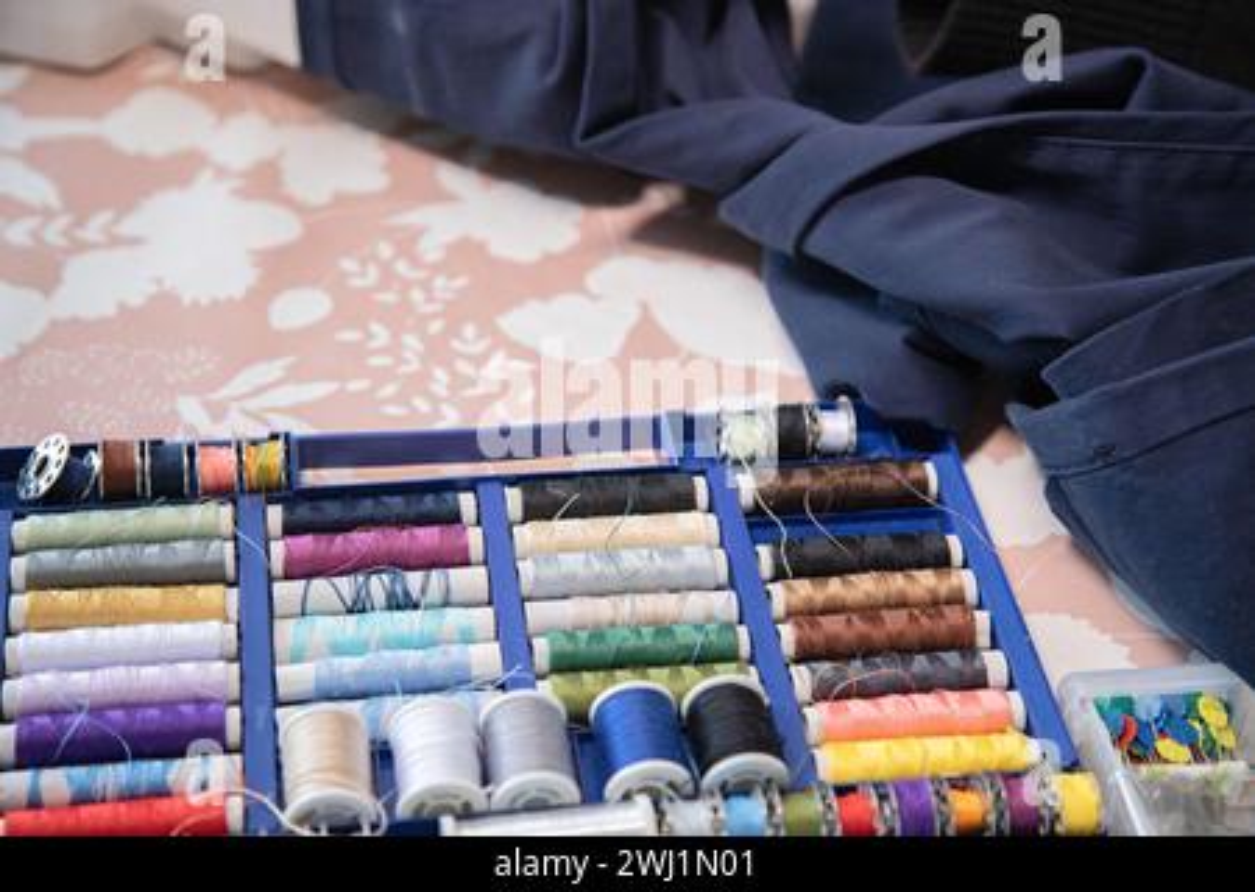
**Question:** What distance is the green thread spool located at (x=121, y=528) from the camera at (millimeters)?
**Answer:** 653 millimetres

**Question:** Compute the depth of the brown thread spool located at (x=885, y=634) in camera coordinates. I need it in millimeters.
**Answer:** 662 millimetres

**Question:** Distance, the brown thread spool located at (x=885, y=634) to the grey thread spool located at (x=126, y=564) (millimeters)?
**Answer:** 189 millimetres

**Question:** Quick one: depth of the thread spool located at (x=121, y=606) (millimeters)?
**Answer:** 643 millimetres

**Question:** Checking: how far is the purple thread spool located at (x=118, y=734) from my camera right now (millimeters)?
**Answer:** 621 millimetres

